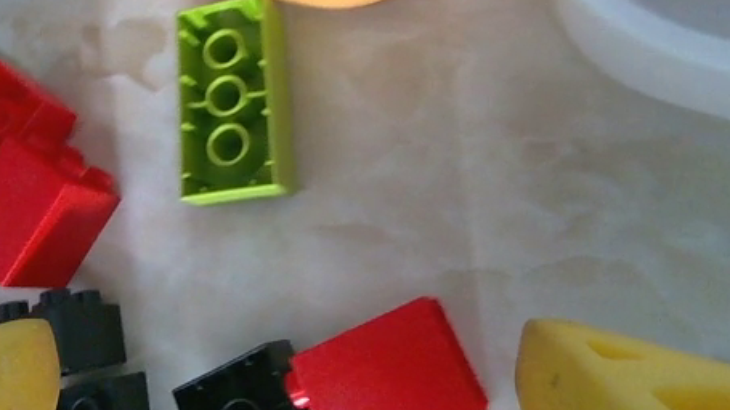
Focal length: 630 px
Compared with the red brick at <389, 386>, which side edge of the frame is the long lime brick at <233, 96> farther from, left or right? Right
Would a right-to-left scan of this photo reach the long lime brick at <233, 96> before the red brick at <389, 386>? No
